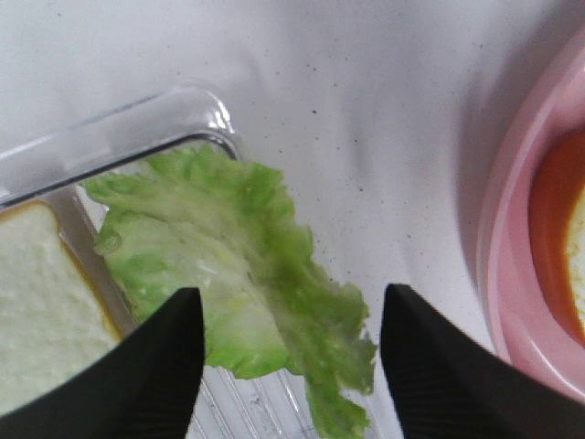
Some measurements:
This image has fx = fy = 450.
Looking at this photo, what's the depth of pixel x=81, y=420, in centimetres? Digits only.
6.3
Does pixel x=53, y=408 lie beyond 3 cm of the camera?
yep
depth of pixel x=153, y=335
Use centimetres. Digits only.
9.1
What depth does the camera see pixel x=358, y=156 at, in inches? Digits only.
6.4
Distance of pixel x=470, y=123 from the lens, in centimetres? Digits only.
15.9
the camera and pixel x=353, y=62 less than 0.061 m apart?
nope
